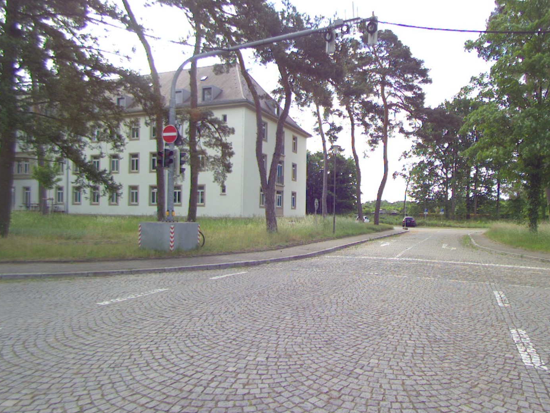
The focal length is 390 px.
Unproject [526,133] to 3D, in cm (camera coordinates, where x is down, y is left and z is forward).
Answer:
(-359, -1288, 1885)

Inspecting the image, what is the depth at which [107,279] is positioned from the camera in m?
8.74

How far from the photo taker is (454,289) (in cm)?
749

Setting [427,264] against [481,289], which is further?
[427,264]

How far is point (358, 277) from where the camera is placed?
8636 millimetres

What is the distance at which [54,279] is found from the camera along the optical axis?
28.5ft

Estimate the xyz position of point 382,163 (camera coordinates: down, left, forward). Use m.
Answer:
(-4.24, -11.05, 39.15)

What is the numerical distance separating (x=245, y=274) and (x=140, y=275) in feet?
7.98

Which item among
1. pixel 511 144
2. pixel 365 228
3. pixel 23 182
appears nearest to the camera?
pixel 511 144

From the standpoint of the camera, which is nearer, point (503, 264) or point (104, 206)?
point (503, 264)

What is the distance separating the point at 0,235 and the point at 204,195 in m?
27.0

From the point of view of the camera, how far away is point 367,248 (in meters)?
16.4

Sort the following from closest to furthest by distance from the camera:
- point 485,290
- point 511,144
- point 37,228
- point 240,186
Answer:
1. point 485,290
2. point 37,228
3. point 511,144
4. point 240,186

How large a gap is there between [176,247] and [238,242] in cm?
289

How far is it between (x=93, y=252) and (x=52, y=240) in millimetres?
4736

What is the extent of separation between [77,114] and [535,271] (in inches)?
664

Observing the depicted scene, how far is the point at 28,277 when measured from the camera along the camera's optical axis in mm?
9206

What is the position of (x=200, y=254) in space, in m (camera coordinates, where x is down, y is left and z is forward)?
(1.52, 2.44, 13.13)

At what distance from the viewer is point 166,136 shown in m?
13.8

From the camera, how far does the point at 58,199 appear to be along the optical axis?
167 feet

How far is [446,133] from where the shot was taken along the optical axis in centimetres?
3667

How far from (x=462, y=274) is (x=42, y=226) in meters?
17.0

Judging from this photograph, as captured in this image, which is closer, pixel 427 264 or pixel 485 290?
pixel 485 290
